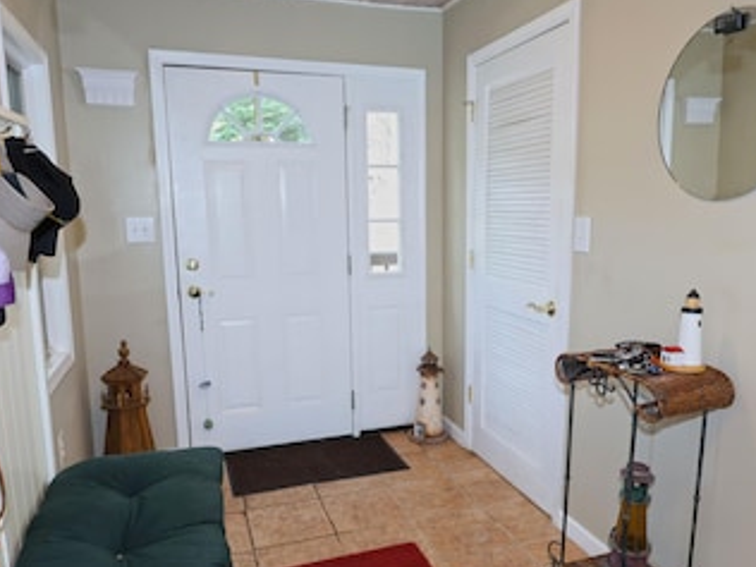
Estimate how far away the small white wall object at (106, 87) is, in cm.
289.8
